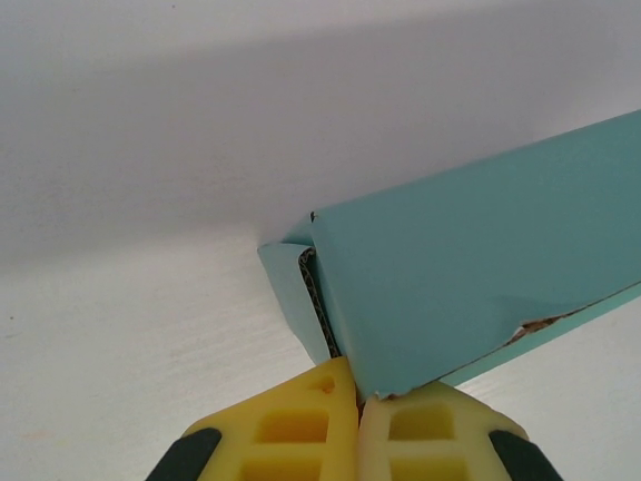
The gripper's remaining advance to be level with the teal paper box at (501, 254) is 1 cm.
Going by the hand-eye camera, the hand must shift toward the teal paper box at (501, 254) up.
The lateral correction needed for the teal paper box at (501, 254) is to the right.
